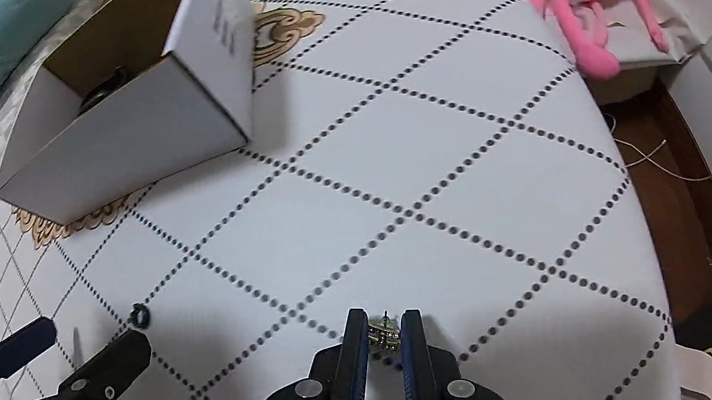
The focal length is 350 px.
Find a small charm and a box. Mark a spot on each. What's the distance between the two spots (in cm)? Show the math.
Small charm: at (384, 330), depth: about 12.8 cm
Box: at (178, 29), depth: about 10.2 cm
Gap in the image plane: about 13.9 cm
Depth gap = 12.8 - 10.2 = 2.6 cm
Straight-line distance = sqrt(gap in the image plane^2 + depth gap^2) = sqrt(13.9^2 + 2.6^2) = 14.1 cm
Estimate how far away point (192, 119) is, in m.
0.135
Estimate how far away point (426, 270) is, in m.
0.135
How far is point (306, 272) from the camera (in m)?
0.142
